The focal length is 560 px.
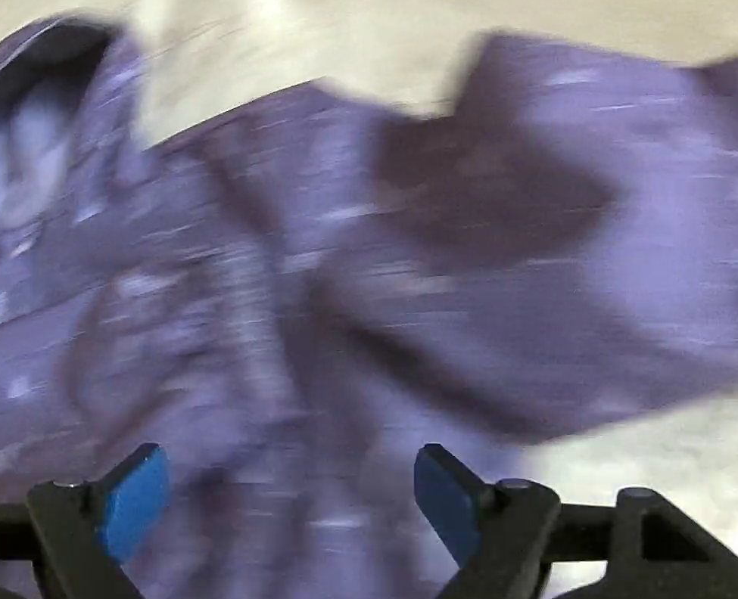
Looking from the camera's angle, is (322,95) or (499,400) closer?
(499,400)

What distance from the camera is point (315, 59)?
326 mm

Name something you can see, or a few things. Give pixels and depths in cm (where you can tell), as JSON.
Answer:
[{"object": "sleeve", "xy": [701, 148]}, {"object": "jacket", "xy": [209, 299], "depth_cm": 24.8}]

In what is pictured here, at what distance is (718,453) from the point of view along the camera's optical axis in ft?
0.524

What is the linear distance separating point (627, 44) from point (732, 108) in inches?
2.57

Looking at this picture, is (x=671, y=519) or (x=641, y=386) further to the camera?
(x=641, y=386)

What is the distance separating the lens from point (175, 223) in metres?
0.280

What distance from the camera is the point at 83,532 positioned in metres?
0.069

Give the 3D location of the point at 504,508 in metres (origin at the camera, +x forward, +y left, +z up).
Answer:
(0.089, -0.024, -0.035)

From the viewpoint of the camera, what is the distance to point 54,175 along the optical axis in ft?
1.146

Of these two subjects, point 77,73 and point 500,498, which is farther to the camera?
point 77,73

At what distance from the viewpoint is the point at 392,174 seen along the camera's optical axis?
255 millimetres

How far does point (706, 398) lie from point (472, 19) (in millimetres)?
238

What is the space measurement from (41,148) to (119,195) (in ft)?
0.443

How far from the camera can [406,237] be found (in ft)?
0.769

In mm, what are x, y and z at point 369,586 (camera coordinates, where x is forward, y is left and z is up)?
(167, -3, -95)

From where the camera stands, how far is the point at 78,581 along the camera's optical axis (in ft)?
0.187

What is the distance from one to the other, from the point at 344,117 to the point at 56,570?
0.848ft
